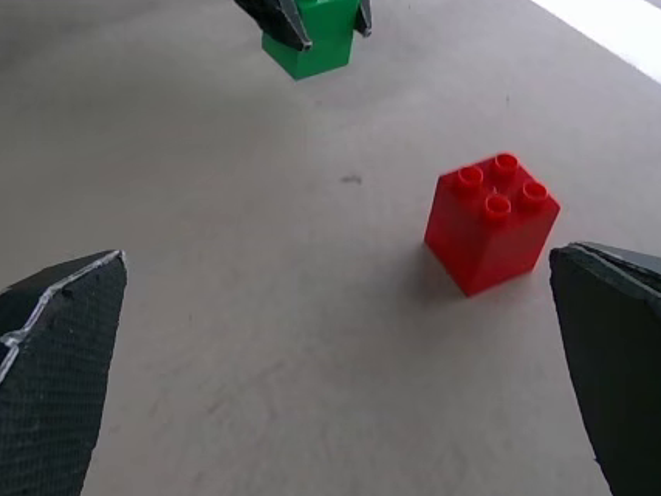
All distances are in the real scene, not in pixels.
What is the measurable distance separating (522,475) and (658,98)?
0.20 meters

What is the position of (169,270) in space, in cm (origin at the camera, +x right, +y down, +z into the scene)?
(-6.1, 0.9, 22.9)

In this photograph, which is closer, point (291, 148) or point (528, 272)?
point (528, 272)

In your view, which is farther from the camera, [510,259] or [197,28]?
[197,28]

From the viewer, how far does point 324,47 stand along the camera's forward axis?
0.28 m

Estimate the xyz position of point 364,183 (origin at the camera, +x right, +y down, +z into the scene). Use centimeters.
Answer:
(1.4, -2.7, 25.7)

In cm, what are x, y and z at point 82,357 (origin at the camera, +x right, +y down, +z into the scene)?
(-3.4, 1.5, 8.2)

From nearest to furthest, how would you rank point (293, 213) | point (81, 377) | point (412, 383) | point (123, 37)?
point (81, 377), point (412, 383), point (293, 213), point (123, 37)

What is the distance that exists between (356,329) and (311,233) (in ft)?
0.15

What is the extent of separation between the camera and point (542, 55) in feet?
1.03

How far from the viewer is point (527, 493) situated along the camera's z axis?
0.18 meters

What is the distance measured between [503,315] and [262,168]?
115 millimetres

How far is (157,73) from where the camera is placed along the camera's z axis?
29.8 centimetres

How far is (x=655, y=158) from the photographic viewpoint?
27.0cm

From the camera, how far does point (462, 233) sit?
8.42 inches

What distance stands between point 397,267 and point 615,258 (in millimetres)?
146

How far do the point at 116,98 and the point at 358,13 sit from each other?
0.404 ft

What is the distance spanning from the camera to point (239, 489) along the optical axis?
0.603 feet

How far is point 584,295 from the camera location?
9.1 cm

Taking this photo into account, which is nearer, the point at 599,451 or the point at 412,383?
the point at 599,451

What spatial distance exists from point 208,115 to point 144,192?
0.05m

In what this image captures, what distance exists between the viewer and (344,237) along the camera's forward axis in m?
0.24

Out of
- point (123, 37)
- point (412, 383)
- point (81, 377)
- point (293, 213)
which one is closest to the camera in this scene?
point (81, 377)
